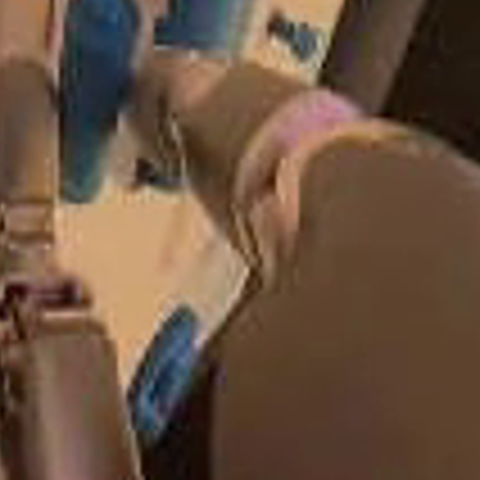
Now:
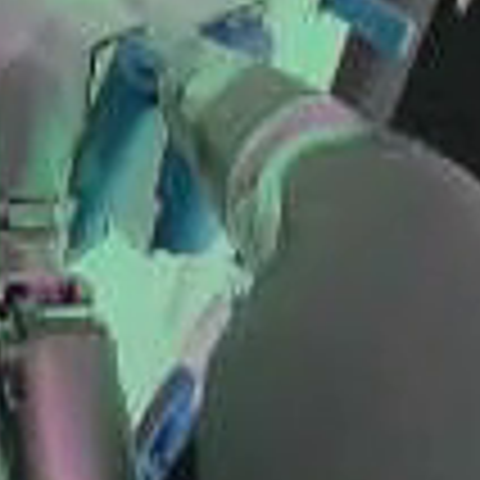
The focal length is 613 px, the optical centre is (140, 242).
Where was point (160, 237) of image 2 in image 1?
[151, 165]
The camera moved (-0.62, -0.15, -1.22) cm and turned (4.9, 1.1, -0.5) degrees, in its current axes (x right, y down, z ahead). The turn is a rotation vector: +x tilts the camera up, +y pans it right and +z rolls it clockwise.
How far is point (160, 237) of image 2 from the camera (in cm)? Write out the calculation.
Match in image 1: (151, 165)
Lens distortion: too large to triangulate
Depth by eye ~ 18.8 cm
